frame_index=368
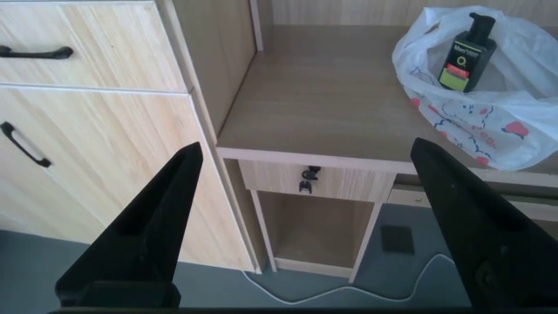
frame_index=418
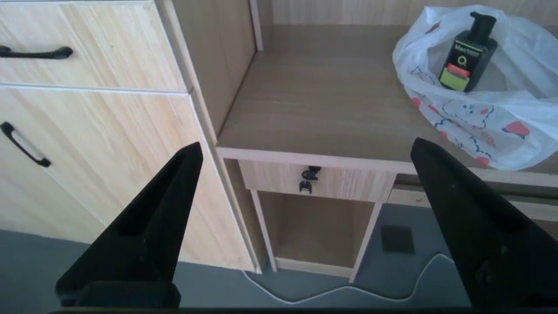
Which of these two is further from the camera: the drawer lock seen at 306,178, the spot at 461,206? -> the drawer lock seen at 306,178
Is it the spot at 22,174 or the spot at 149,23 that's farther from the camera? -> the spot at 22,174
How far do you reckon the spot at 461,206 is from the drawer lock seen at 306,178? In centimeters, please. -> 39.9 centimetres
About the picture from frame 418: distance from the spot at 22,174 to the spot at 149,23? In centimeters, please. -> 55.4 centimetres
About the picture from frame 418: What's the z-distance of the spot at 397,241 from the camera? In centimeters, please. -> 96.4 centimetres
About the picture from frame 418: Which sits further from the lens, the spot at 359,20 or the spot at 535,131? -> the spot at 359,20
